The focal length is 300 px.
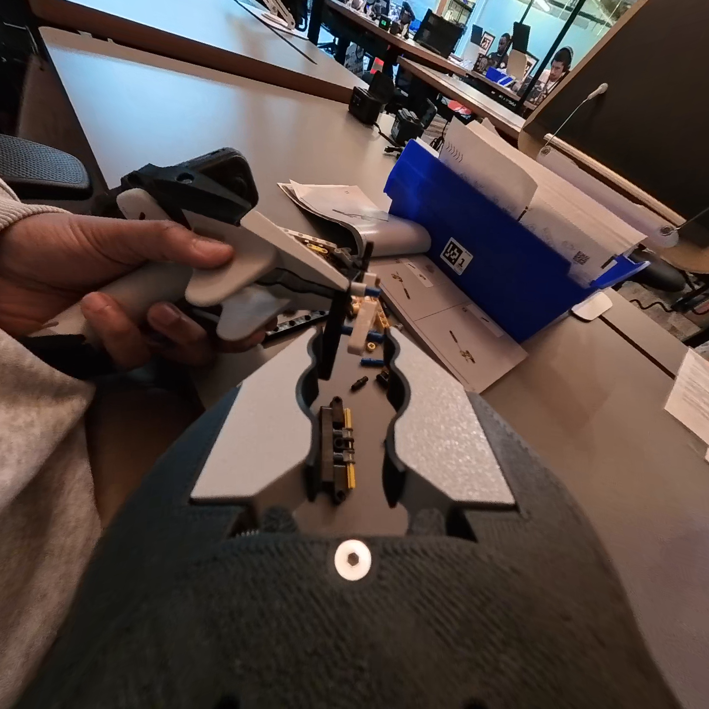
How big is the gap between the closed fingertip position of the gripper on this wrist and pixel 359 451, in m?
0.099

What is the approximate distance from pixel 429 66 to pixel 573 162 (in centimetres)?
273.6

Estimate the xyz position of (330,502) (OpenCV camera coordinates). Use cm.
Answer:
(-1.5, 9.0, 18.1)

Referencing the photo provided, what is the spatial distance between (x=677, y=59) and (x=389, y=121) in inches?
24.32

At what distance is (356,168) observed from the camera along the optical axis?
1.739 feet

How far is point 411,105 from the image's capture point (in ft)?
6.949

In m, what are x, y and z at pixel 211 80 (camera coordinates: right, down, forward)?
(-0.264, -0.506, 0.549)

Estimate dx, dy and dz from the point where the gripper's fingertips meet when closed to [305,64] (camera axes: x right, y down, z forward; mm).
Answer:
(-127, -736, 617)

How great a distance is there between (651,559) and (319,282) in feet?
1.073

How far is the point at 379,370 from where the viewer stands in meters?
0.259

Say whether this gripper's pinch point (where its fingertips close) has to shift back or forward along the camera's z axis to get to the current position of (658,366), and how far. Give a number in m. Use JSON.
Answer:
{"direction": "forward", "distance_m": 0.296}

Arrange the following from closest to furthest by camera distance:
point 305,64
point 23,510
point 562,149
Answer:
point 23,510 → point 562,149 → point 305,64

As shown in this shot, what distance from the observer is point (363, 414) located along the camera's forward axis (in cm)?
22.6

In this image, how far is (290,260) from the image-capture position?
154 mm

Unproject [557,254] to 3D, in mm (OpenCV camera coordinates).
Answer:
(195, -96, 286)

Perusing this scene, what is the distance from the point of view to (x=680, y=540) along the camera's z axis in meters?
0.254

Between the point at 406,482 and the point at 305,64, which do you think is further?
the point at 305,64

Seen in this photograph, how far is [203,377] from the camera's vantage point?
20.1cm

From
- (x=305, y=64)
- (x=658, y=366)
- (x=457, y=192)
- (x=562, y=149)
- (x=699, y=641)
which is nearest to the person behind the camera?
(x=699, y=641)

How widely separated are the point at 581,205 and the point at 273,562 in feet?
1.185

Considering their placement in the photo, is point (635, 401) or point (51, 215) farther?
point (635, 401)

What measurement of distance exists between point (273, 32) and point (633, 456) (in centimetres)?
133.8

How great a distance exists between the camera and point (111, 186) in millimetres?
284

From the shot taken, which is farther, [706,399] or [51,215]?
[706,399]

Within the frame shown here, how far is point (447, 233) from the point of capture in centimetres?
37.5

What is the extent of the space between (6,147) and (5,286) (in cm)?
24.5

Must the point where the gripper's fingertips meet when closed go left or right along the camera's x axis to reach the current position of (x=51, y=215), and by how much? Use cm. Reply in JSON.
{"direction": "left", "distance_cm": 14.6}
